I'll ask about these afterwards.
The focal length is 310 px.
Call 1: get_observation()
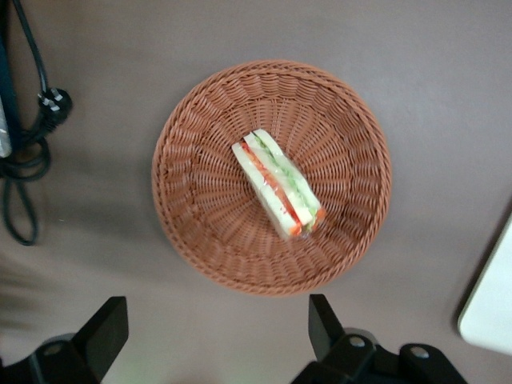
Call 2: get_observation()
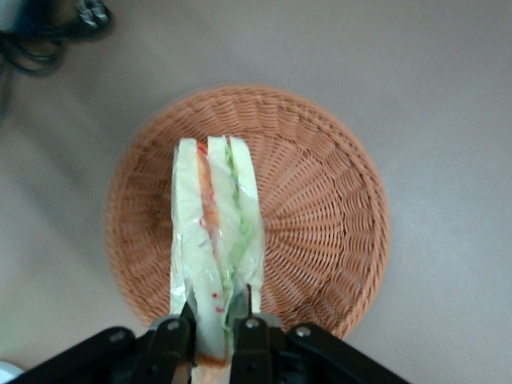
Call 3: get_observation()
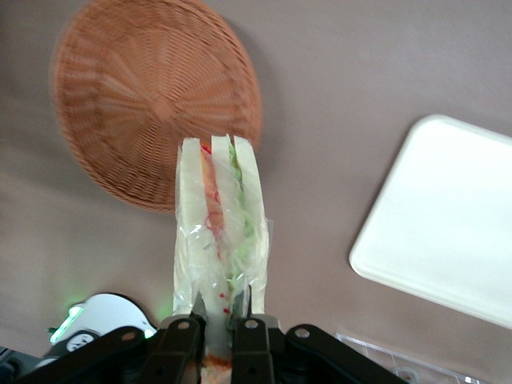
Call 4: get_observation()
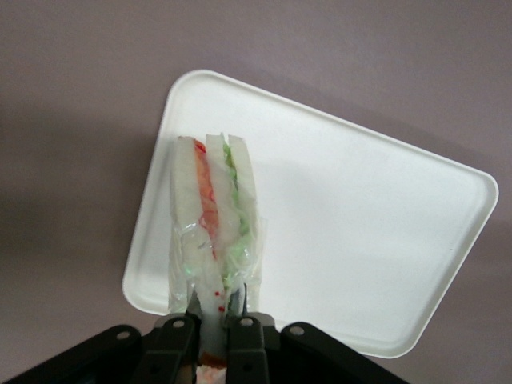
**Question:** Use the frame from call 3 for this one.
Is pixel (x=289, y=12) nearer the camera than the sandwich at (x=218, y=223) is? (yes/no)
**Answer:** no

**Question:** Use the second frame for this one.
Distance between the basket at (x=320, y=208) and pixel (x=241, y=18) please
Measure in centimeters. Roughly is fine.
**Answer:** About 23cm apart.

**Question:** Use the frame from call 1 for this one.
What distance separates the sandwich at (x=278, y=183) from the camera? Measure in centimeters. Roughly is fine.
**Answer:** Its depth is about 33cm.

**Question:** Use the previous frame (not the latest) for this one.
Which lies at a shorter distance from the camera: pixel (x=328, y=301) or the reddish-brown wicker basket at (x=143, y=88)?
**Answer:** Closer: the reddish-brown wicker basket at (x=143, y=88)

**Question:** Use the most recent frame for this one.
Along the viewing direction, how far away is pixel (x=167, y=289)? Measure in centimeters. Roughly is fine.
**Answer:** 35cm, roughly.

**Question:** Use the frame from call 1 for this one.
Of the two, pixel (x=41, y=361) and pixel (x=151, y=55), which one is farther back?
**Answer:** Pixel (x=151, y=55) is more distant.

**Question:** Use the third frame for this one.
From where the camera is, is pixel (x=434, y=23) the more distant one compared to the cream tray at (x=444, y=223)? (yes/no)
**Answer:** no

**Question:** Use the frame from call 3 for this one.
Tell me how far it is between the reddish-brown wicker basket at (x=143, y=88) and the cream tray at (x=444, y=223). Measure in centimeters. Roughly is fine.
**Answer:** Around 49cm, point to point.

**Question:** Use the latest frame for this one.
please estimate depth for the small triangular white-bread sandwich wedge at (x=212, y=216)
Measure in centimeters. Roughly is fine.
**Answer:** I'd say 16cm.

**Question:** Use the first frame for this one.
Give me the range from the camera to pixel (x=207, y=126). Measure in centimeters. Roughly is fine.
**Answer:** Around 40cm.

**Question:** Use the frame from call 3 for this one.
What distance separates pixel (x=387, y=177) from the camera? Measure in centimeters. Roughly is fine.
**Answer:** Around 45cm.

